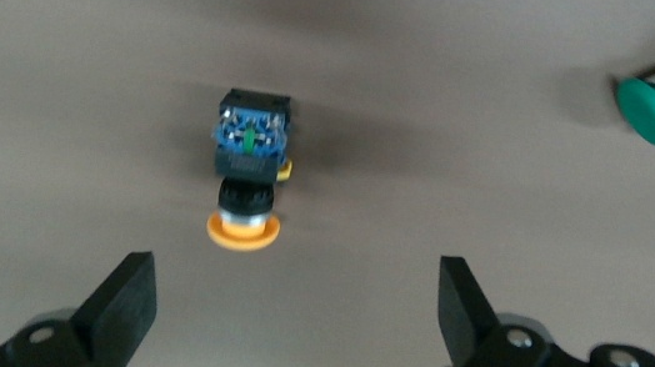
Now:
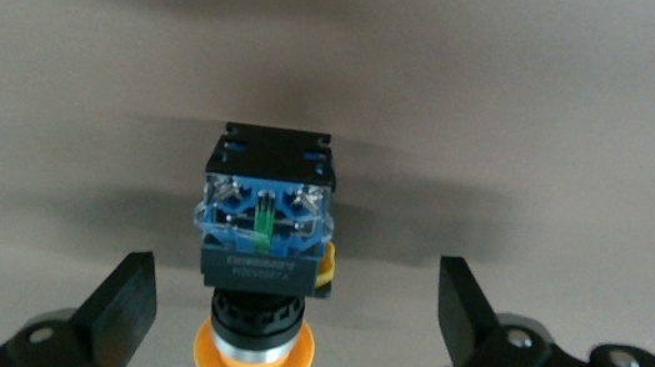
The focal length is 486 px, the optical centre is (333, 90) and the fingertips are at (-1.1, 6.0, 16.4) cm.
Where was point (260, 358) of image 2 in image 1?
[247, 221]
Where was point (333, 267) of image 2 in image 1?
[288, 170]
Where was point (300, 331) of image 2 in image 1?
[271, 213]
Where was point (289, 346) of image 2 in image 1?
[264, 219]
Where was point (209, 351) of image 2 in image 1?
[216, 222]
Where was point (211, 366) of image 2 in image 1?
[217, 230]
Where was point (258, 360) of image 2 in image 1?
[245, 222]
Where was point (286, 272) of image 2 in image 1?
[260, 166]
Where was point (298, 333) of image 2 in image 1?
[269, 213]
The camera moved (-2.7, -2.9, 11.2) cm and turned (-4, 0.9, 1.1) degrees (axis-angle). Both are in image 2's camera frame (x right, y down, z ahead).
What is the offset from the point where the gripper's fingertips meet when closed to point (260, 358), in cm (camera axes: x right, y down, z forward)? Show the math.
Same point in image 1: (247, 221)
Lens distortion: small
Corrected for the turn = (247, 221) rotated by (4, -0.9, -1.1) degrees = (243, 187)
Disparity in y = 187 - 358 = -171 px
Pixels from centre = 187 - 90 = 97 px
Depth = (focal length * move down - pixels from centre * move ahead) / disparity = (486 * (-2.9) - 97 * 11.2) / (-171) = (-1409.4 - 1086.4) / (-171) = -2495.8 / (-171) = 14.6 cm
Right of the camera = (x - centre x) * depth / focal length = (260 - 333) * 14.6 / 486 = -2.2 cm
Down from the camera = (y - centre y) * depth / focal length = (358 - 90) * 14.6 / 486 = 8.1 cm
From the fingertips = (right, down, depth) - fingertips = (-2.2, 8.1, 14.6) - (-1.1, 6.0, 16.4) = (-1.1, 2.1, -1.8) cm
Between the fingers? no
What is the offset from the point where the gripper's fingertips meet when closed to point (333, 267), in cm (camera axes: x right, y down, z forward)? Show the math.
Same point in image 1: (288, 170)
Lens distortion: small
Corrected for the turn = (288, 170) rotated by (4, -0.9, -1.1) degrees = (282, 137)
Disparity in y = 137 - 267 = -130 px
Pixels from centre = 137 - 90 = 47 px
Depth = (focal length * move down - pixels from centre * move ahead) / disparity = (486 * (-2.9) - 47 * 11.2) / (-130) = (-1409.4 - 526.4) / (-130) = -1935.8 / (-130) = 14.9 cm
Right of the camera = (x - centre x) * depth / focal length = (333 - 333) * 14.9 / 486 = 0.0 cm
Down from the camera = (y - centre y) * depth / focal length = (267 - 90) * 14.9 / 486 = 5.4 cm
From the fingertips = (right, down, depth) - fingertips = (0.0, 5.4, 14.9) - (-1.1, 6.0, 16.4) = (1.1, -0.6, -1.5) cm
Between the fingers? yes
